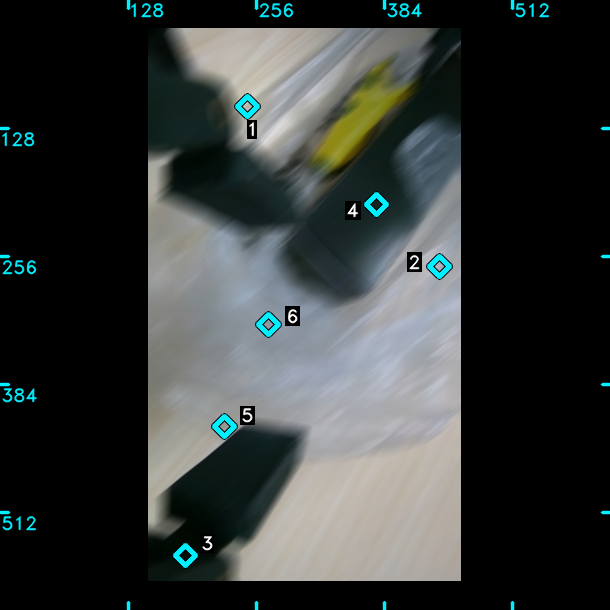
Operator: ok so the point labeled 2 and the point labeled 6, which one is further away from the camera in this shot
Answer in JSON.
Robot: {"value": "point labeled 2"}
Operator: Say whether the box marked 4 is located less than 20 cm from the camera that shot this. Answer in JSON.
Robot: {"value": true}
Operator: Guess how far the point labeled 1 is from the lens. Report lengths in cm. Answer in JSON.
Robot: {"value_cm": 18.5}
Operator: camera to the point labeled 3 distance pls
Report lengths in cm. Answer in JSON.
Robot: {"value_cm": 5.8}
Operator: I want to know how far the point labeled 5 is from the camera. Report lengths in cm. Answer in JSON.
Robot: {"value_cm": 16.3}
